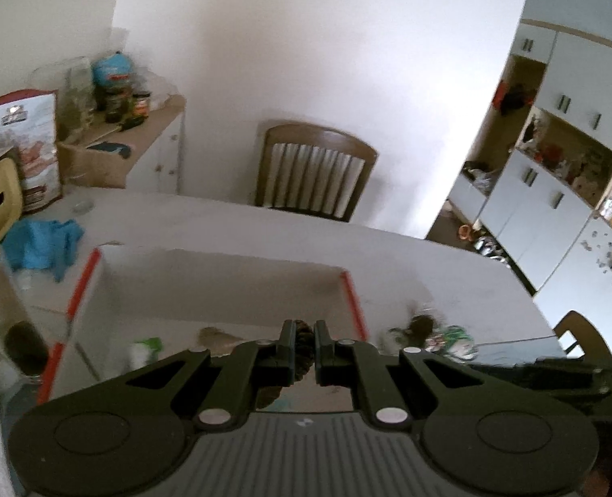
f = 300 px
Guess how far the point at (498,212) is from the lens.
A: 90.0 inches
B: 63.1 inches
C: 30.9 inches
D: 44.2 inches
A
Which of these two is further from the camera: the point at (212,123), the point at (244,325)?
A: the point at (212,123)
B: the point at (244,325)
A
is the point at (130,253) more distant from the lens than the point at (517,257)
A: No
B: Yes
A
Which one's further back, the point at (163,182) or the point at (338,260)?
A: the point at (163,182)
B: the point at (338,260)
A
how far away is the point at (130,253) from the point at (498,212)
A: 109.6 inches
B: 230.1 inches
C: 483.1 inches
A
